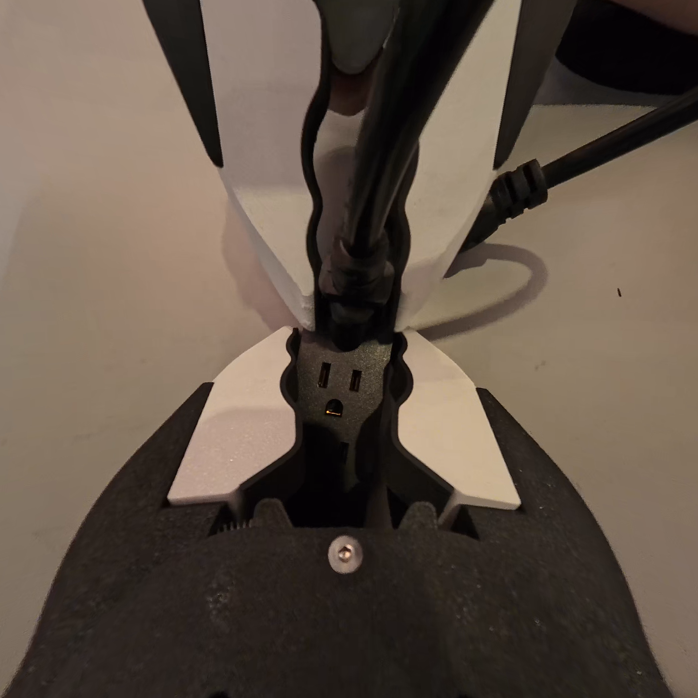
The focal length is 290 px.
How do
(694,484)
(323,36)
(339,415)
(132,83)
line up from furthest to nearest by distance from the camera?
(132,83) → (694,484) → (339,415) → (323,36)

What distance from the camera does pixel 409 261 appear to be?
0.090 m

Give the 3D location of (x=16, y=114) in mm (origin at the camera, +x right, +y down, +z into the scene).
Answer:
(-186, -131, 164)

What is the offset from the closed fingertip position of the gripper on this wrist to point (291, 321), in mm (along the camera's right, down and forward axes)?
(-28, -5, 4)

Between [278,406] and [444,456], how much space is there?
46 millimetres

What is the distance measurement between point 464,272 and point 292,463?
0.430ft

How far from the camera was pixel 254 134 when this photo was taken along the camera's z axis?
7.4cm

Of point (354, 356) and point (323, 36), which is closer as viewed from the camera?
point (323, 36)

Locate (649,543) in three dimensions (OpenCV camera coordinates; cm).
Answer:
(13.6, 8.8, 13.3)

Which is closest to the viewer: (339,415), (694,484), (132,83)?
(339,415)

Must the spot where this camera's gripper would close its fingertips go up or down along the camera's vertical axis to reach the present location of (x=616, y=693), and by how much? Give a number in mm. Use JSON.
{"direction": "down", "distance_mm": 52}

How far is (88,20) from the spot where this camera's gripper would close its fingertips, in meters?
0.246

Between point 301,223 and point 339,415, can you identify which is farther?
point 339,415

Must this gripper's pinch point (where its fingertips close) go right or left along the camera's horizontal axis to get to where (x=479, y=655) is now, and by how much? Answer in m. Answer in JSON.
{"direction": "right", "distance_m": 0.018}

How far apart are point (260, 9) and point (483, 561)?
118 mm

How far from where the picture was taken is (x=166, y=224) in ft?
0.508

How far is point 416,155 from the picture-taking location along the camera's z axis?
0.077m

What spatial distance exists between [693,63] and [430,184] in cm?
22.1

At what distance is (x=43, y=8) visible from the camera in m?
0.176

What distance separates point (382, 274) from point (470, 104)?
4.6 cm

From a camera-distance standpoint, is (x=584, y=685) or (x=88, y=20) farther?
(x=88, y=20)

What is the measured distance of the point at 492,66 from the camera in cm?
6.9

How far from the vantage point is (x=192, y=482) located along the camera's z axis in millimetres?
64

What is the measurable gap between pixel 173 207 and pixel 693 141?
0.975 ft

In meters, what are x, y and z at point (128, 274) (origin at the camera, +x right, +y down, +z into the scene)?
(-0.113, -0.038, 0.150)

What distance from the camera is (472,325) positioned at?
14.9cm

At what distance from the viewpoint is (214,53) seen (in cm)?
6.7
